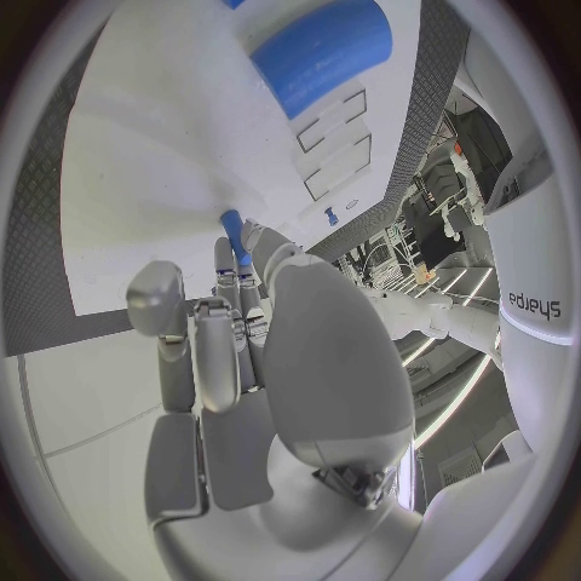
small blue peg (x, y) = 234,236
